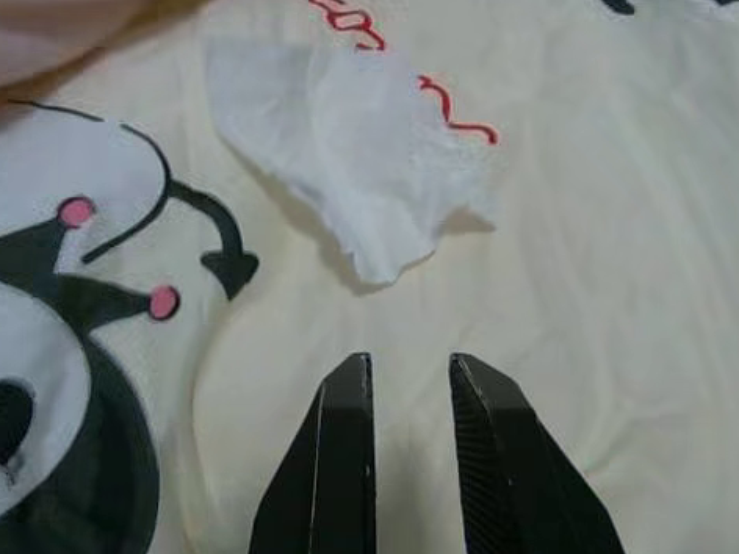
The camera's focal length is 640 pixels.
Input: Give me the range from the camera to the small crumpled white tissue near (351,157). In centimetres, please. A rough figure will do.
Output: 24
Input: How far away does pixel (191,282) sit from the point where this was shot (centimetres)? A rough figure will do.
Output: 21
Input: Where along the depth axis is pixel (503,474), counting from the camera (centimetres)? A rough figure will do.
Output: 8
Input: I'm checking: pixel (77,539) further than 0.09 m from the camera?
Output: yes
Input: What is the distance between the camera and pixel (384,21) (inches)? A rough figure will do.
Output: 12
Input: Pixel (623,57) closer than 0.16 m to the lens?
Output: no
